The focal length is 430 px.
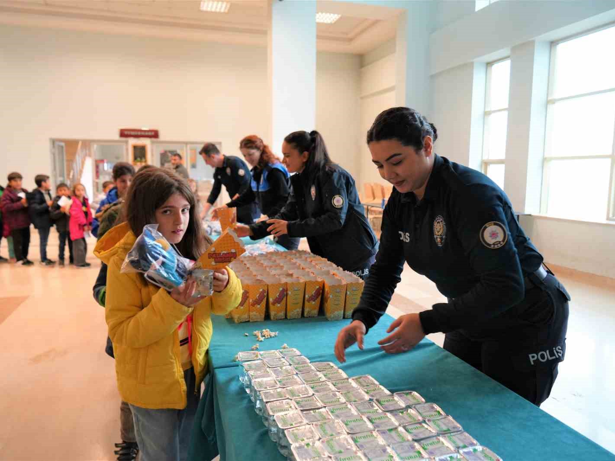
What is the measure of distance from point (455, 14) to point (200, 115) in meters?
6.37

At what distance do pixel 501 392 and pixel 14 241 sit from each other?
24.3ft

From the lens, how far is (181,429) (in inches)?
61.4

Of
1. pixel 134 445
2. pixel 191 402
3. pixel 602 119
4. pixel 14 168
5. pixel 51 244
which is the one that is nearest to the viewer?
pixel 191 402

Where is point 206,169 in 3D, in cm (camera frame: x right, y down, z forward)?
(-275, -165, 1156)

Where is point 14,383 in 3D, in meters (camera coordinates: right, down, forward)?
(-1.92, 1.01, 2.77)

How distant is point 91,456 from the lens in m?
2.08

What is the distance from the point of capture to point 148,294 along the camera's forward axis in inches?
48.1

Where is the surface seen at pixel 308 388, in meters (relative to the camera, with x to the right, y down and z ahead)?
(0.00, 0.41, 1.13)

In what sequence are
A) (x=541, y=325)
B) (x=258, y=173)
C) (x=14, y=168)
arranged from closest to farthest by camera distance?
1. (x=541, y=325)
2. (x=258, y=173)
3. (x=14, y=168)

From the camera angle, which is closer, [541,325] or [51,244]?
[541,325]

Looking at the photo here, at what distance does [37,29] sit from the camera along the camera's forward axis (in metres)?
9.74

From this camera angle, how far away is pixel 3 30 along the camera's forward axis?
9515 mm

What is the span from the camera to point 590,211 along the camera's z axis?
6264 millimetres

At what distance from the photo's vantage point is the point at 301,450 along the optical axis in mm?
872

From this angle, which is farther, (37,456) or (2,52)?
(2,52)

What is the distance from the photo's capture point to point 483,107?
793 centimetres

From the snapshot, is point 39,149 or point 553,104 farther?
point 39,149

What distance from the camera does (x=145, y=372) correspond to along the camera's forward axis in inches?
49.5

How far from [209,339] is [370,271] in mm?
600

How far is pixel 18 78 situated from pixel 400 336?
11.6 metres

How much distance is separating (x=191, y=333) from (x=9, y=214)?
6393mm

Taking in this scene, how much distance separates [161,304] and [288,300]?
74cm
